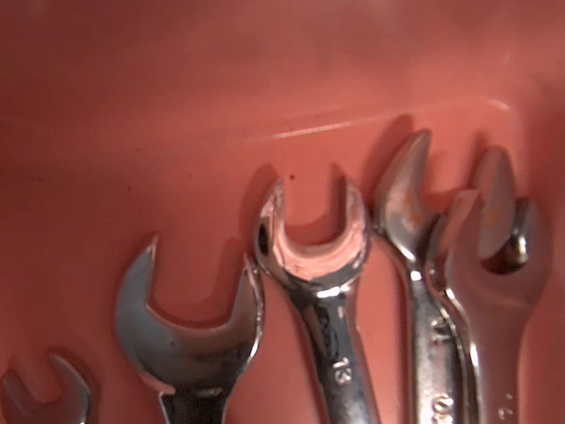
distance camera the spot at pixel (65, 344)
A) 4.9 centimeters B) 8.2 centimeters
B
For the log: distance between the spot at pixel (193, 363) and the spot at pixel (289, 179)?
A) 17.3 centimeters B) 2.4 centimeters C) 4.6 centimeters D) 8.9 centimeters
C
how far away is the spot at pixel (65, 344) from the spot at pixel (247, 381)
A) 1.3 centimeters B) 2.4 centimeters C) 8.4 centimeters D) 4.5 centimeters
D
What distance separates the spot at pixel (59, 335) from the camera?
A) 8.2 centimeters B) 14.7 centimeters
A
